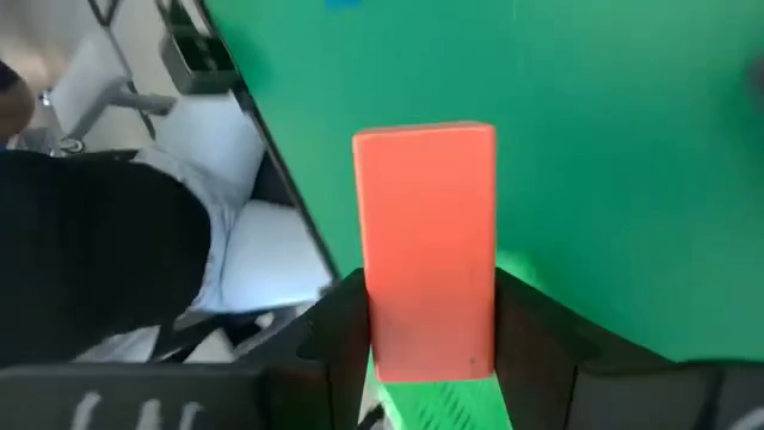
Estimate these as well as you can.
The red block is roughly 3 cm across.
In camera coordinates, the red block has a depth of 9 cm.
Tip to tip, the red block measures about 6 cm.
